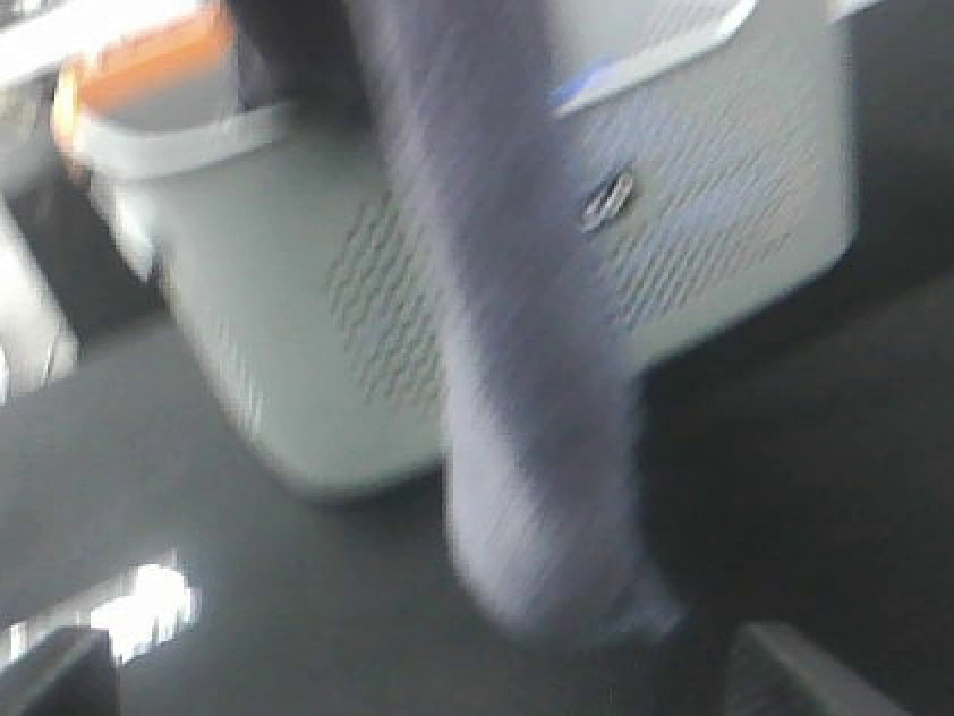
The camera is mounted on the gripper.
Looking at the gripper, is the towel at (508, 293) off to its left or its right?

That's right.

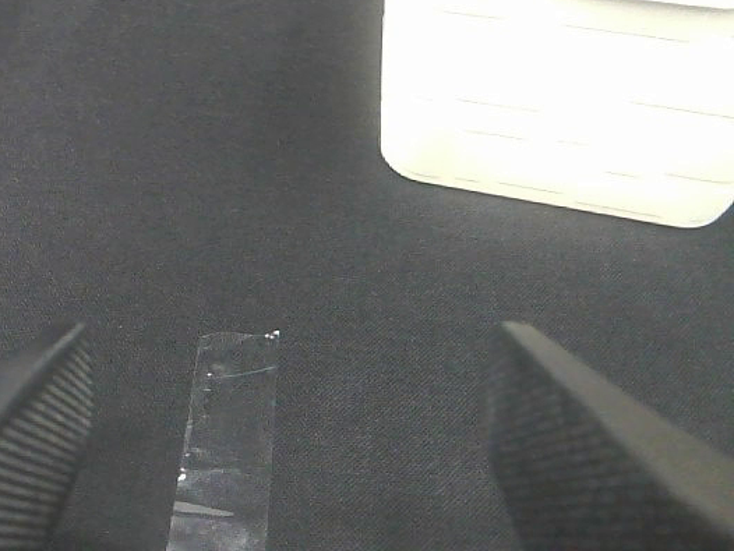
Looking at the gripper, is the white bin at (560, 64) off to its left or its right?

That's right.

